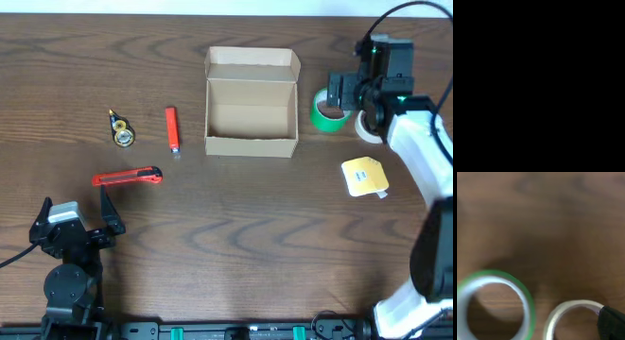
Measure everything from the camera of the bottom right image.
Which way, and how far, should the hand shift sideways to be centered on the white roll at pixel <572, 324>? In centimetres, please.
Answer:
7.0 cm to the right
Is the green roll at pixel <489, 311> to your left, gripper-wise?
Answer:
yes
With 17 cm more along my pointing direction, would I still be short of the white roll at pixel <572, 324>?
Answer:
no
In the eye-in-hand camera, how far vertically is the white roll at pixel <572, 324> from the gripper's approach line? In centimetres, please.
Answer:
9.0 cm down
Still short of the green roll at pixel <489, 311> after the jaws advance 20 cm straight ahead?
Answer:
no
